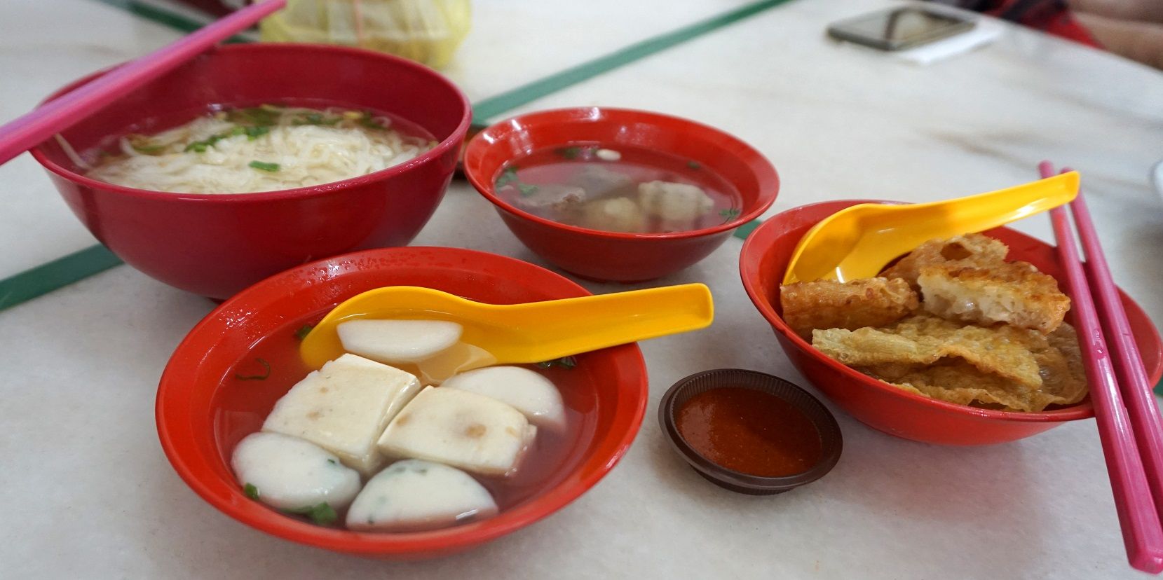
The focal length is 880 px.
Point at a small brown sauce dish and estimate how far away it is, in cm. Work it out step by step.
Location: (749, 431)
Edges: (658, 405), (840, 452)
Size in the image = sqrt((840 - 658)^2 + (452 - 405)^2) = 188 px
Actual size: about 5.9 cm
Distance from the camera = focal length * actual size / size in the image = 880 * 5.9 / 188 = 27.6 cm
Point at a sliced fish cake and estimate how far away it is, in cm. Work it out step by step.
Location: (419, 499)
Edges: (351, 503), (491, 495)
Size in the image = sqrt((491 - 351)^2 + (503 - 495)^2) = 140 px
Actual size: about 3.7 cm
Distance from the camera = focal length * actual size / size in the image = 880 * 3.7 / 140 = 23.3 cm
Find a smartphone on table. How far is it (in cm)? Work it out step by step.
Location: (899, 28)
Edges: (828, 33), (974, 24)
Size in the image = sqrt((974 - 828)^2 + (33 - 24)^2) = 146 px
Actual size: about 12.2 cm
Distance from the camera = focal length * actual size / size in the image = 880 * 12.2 / 146 = 73.5 cm
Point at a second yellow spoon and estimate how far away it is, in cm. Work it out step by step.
Location: (526, 319)
Edges: (306, 336), (711, 315)
Size in the image = sqrt((711 - 306)^2 + (336 - 315)^2) = 406 px
Actual size: about 13.1 cm
Distance from the camera = focal length * actual size / size in the image = 880 * 13.1 / 406 = 28.4 cm
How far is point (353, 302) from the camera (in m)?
0.288
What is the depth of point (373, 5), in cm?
51.8
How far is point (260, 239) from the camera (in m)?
0.285
